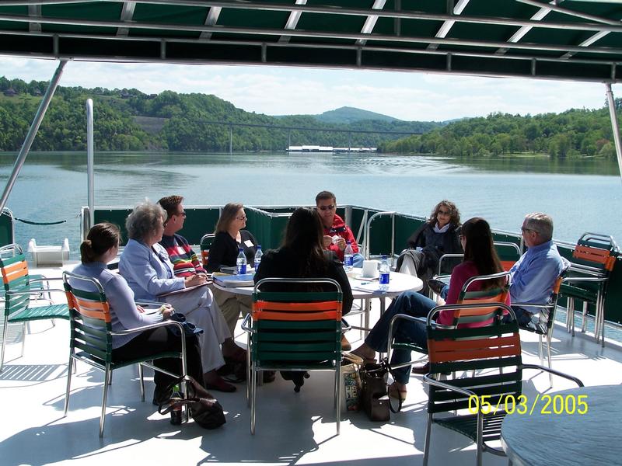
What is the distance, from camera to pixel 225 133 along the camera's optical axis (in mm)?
37281

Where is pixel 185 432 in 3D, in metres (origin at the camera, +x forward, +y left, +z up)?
(3.86, 0.68, -1.08)

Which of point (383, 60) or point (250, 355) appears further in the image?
point (383, 60)

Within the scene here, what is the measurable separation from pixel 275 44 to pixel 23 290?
248 centimetres

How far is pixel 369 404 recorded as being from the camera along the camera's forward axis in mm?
4059

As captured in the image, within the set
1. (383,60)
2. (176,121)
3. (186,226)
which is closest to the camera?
(383,60)

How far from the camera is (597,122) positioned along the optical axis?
104ft

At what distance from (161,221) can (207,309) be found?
64 centimetres

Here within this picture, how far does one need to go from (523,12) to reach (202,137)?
1269 inches

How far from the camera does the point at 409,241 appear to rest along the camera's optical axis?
6664 millimetres

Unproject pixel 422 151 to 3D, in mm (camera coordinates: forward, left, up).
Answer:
(40469, -6287, 4622)

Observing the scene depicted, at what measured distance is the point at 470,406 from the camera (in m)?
2.97

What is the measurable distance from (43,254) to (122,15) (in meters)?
5.62

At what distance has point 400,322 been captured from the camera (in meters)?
4.34

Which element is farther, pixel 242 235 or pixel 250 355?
pixel 242 235

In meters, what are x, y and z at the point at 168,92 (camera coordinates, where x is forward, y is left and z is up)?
(44.78, 8.90, 8.80)

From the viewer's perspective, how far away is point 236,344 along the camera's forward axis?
5.18m

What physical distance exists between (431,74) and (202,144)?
103ft

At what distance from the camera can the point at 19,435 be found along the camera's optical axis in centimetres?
382

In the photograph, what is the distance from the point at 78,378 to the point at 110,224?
1.41 meters

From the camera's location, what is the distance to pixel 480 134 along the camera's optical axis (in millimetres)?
35906

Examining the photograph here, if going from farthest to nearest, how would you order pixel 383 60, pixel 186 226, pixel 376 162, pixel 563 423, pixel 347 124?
pixel 376 162
pixel 347 124
pixel 186 226
pixel 383 60
pixel 563 423

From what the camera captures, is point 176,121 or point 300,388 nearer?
point 300,388
